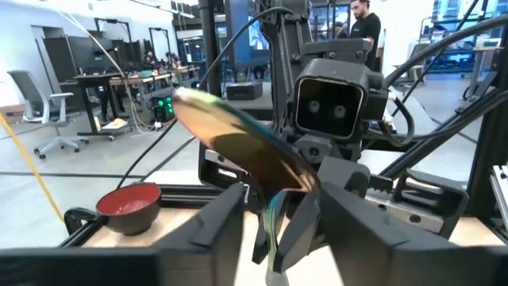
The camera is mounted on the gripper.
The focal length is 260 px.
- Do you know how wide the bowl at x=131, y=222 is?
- ~4.3 inches
